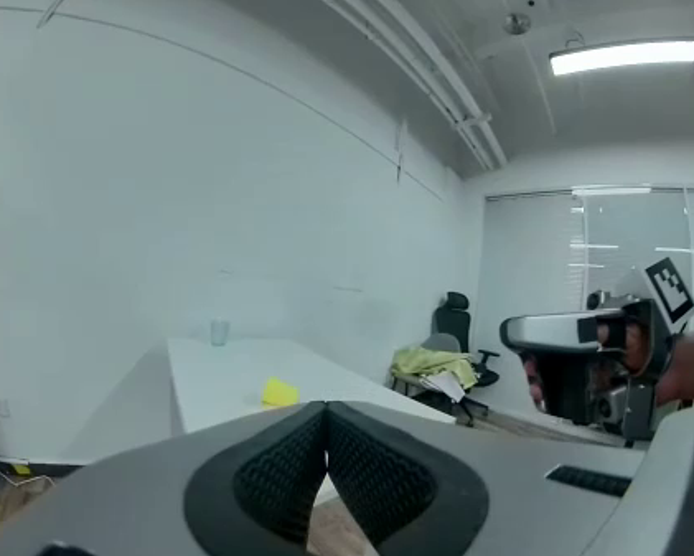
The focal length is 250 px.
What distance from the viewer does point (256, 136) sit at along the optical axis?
44.13 inches

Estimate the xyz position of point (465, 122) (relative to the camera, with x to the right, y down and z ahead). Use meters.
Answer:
(1.096, -1.398, 1.973)

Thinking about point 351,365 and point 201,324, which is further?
point 351,365

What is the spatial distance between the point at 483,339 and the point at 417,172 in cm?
191.6

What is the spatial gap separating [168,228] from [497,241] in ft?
9.977

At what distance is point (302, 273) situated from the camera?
4.520 ft

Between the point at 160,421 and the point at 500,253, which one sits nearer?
the point at 160,421

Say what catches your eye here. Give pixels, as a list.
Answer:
- clear glass (221, 334)

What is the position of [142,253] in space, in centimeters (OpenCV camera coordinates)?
(-81.5, -10.5, 80.6)

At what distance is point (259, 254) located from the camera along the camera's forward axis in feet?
3.898

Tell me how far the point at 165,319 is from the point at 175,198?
0.518m

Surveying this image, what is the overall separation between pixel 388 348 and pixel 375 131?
1731 millimetres

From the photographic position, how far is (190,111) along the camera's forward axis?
2.860 feet

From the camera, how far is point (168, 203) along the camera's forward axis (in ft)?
2.838

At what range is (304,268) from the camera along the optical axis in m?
1.382

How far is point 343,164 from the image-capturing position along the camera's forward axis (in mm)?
1551

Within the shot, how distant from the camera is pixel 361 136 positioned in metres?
1.663

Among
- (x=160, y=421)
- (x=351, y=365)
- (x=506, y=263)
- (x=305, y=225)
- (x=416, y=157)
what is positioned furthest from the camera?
(x=506, y=263)
